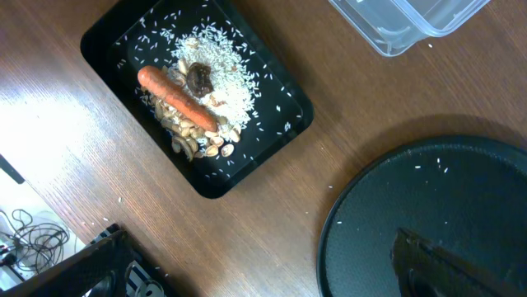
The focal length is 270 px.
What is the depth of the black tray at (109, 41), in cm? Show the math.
Real size: about 19.5 cm
Opposite edges: (142, 125), (252, 31)
Size in pixels = sqrt((252 - 142)^2 + (125 - 31)^2) = 145 px
Depth = focal length * real size / size in pixels = 270 * 19.5 / 145 = 36.3 cm
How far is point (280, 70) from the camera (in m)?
0.354
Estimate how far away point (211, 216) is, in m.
0.393
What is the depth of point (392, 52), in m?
0.357
